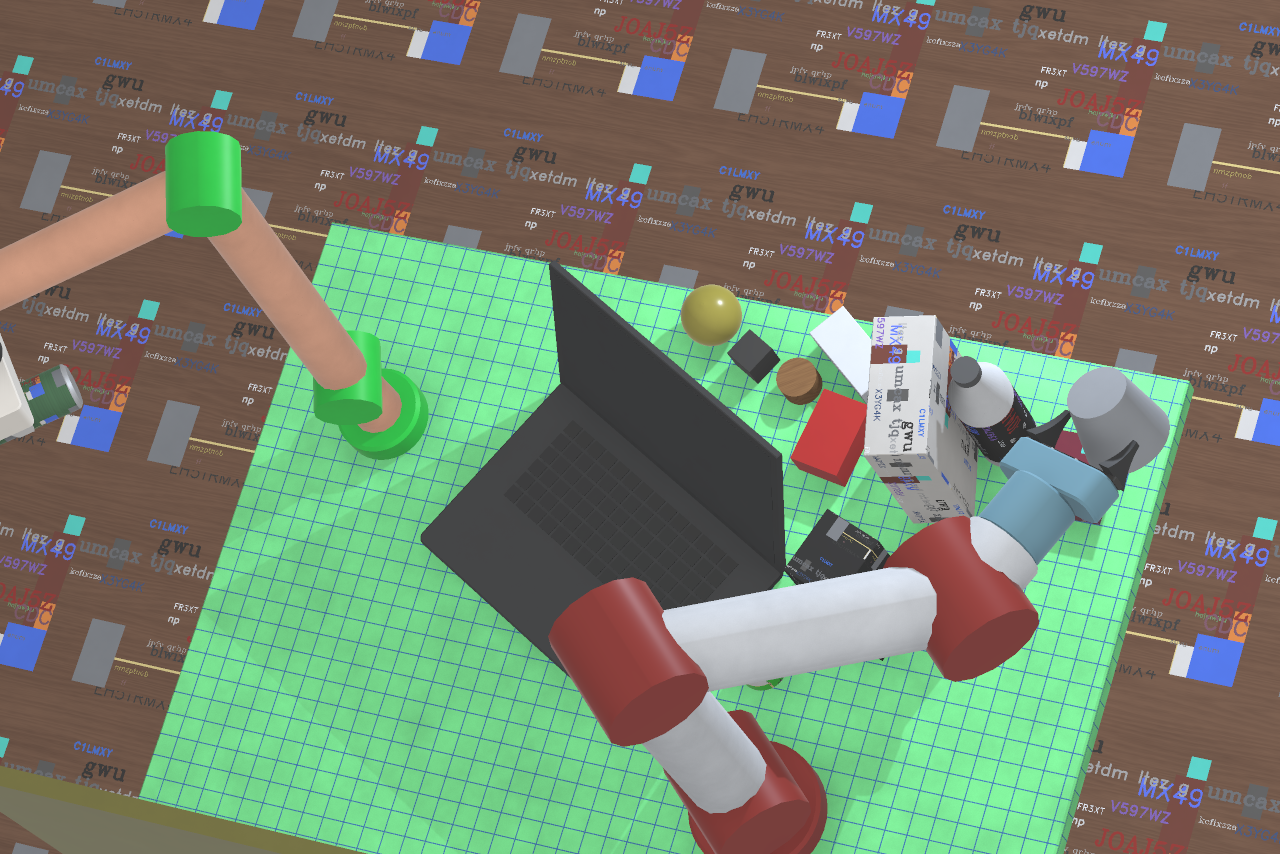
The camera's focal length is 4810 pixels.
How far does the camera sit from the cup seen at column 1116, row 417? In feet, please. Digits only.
15.3
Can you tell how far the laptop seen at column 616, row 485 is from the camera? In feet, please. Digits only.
17.0
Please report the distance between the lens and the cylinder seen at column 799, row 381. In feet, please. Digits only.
16.9
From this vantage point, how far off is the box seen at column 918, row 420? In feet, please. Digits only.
16.0
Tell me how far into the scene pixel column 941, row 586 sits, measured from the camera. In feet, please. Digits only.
15.1
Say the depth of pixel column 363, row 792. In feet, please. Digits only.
16.9
